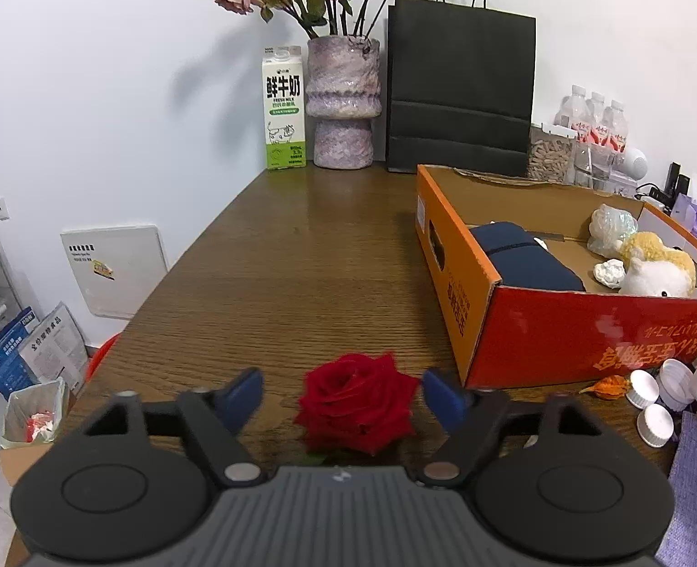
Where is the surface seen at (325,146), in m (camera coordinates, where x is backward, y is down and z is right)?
(-0.558, -0.237, -0.039)

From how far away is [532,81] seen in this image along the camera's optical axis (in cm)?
44.6

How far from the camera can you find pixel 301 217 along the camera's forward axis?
0.39m

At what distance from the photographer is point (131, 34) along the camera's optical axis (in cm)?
49.8

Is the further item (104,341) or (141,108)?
(104,341)

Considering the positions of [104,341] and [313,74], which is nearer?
[313,74]

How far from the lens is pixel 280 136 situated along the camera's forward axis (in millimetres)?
553

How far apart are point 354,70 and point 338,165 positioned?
17.1 cm

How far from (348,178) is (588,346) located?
1.453ft

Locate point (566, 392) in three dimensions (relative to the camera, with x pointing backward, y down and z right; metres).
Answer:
(-0.168, 0.065, 0.133)

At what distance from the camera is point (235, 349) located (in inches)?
8.11

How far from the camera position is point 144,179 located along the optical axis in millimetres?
702

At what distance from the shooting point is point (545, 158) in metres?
0.53

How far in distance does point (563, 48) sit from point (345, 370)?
774 millimetres

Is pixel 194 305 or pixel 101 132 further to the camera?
pixel 101 132

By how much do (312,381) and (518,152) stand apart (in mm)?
562

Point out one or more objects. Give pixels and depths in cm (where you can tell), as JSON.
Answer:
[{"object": "brown wooden table", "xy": [291, 275], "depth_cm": 28.0}, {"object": "purple cloth", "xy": [688, 485]}]

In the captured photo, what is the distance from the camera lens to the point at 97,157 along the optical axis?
66.4 centimetres
